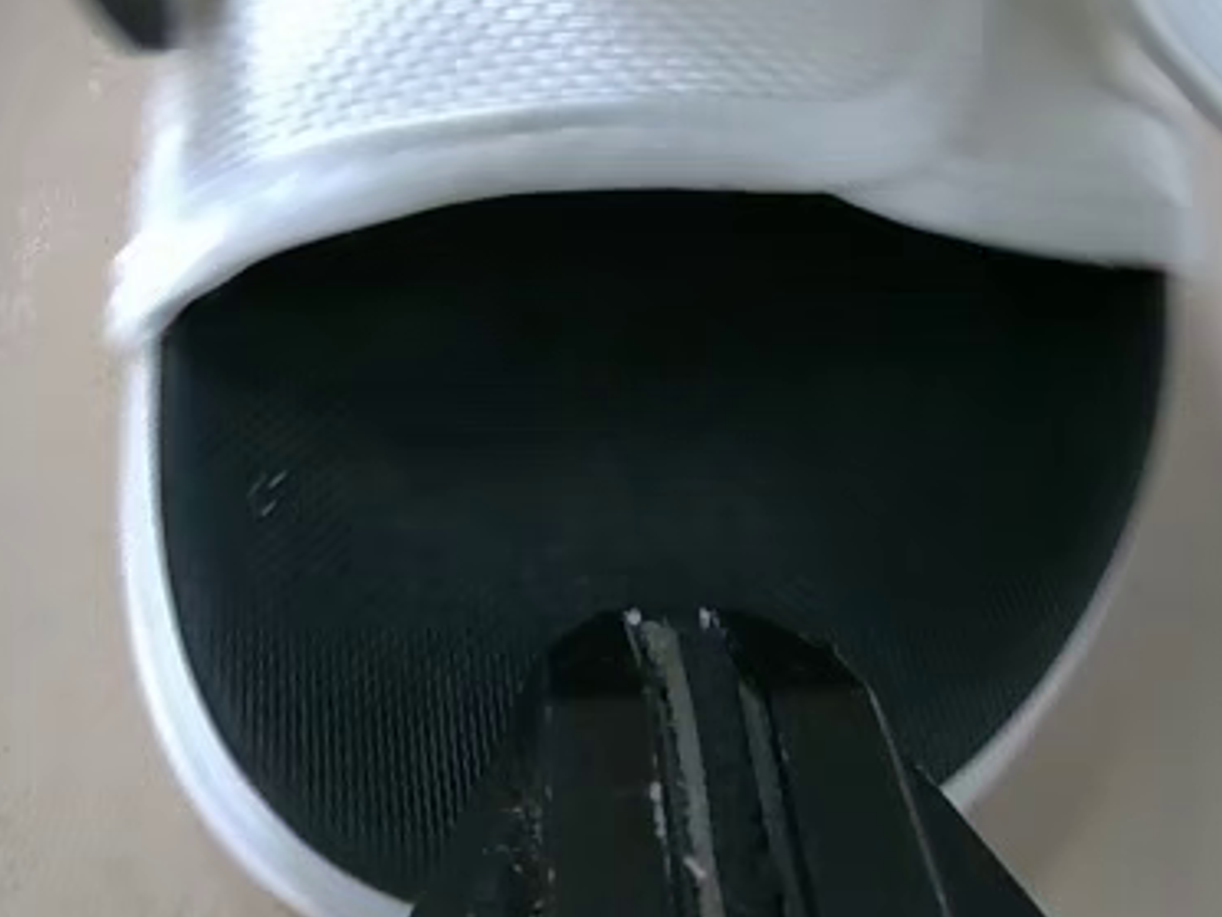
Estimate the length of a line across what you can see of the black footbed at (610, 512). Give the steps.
True size ≈ 9.1 cm
Endpoints: (174, 607), (1157, 395)
Apparent size = √((1157 − 174)² + (607 − 395)²) = 1006 px
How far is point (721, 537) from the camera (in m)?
0.10
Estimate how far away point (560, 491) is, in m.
0.10
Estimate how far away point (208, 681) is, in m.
0.10
